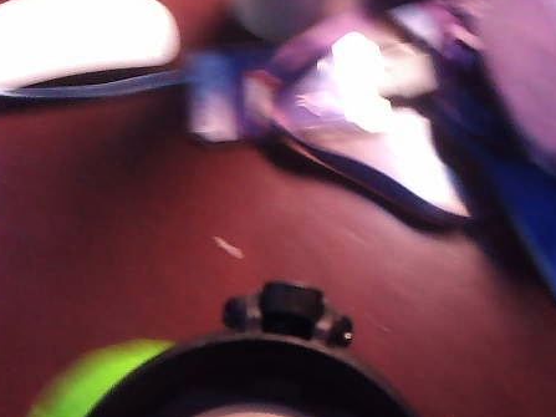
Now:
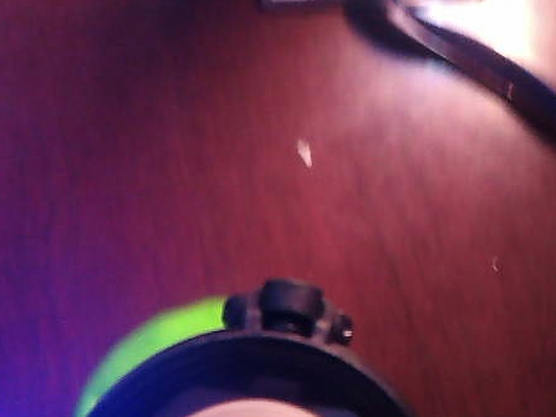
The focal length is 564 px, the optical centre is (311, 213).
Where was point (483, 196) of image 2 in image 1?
[368, 273]
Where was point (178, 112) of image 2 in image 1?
[132, 223]
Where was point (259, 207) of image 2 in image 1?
[192, 291]
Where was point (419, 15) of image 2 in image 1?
[315, 143]
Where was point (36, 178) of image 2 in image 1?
[19, 278]
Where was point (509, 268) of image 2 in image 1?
[391, 328]
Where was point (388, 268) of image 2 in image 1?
hidden
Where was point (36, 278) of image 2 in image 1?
[11, 355]
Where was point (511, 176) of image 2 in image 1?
[390, 257]
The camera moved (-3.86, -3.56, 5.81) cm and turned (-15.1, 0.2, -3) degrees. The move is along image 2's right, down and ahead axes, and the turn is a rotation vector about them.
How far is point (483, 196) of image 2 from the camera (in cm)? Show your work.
In image 1: (368, 273)
Lens distortion: small
With the camera's turn undone = (368, 273) rotated by (15.1, -0.2, 3) degrees = (367, 126)
Parallax in x = 367 − 483 = -116 px
Pixels from centre = 367 − 311 = 56 px
Depth = (focal length × move right − pixels from centre × move ahead) / parallax = (564 × (-3.86) − 56 × 5.81) / (-116) = (-2177.04 − 325.36) / (-116) = -2502.4 / (-116) = 21.6 cm
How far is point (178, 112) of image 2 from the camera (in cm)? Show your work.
In image 1: (132, 223)
Lens distortion: small
With the camera's turn undone = (132, 223) rotated by (15.1, -0.2, 3) degrees = (128, 62)
Parallax in x = 128 − 178 = -50 px
Pixels from centre = 128 − 311 = -183 px
Depth = (focal length × move right − pixels from centre × move ahead) / parallax = (564 × (-3.86) − (-183) × 5.81) / (-50) = (-2177.04 − (-1063.23)) / (-50) = -1113.81 / (-50) = 22.3 cm
